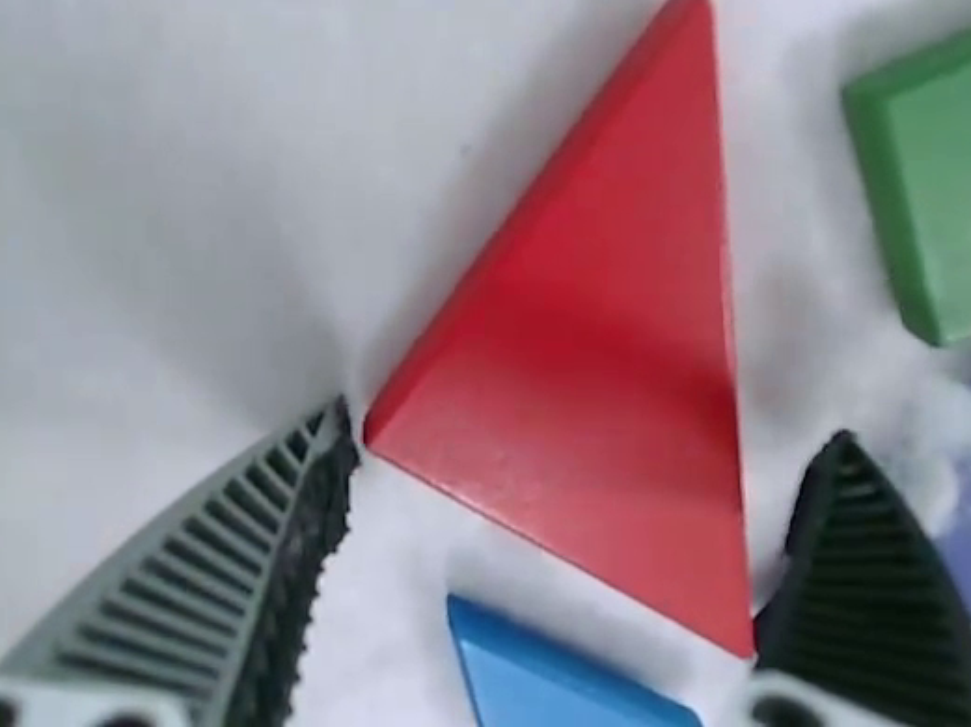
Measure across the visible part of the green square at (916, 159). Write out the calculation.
Real span ≈ 3.6 cm
Endpoints: (916, 49), (916, 334)
Span in the image = 334 − 49 = 285 px
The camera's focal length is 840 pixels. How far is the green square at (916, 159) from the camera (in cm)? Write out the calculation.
Depth = focal length × real span ÷ span in the image = 840 × 3.6 ÷ 285 = 10.6 cm
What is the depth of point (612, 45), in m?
0.101
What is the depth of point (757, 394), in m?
0.118
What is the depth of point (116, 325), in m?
0.111
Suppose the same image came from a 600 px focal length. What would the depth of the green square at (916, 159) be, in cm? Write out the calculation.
Depth = focal length × real span ÷ span in the image = 600 × 3.6 ÷ 285 = 7.6 cm
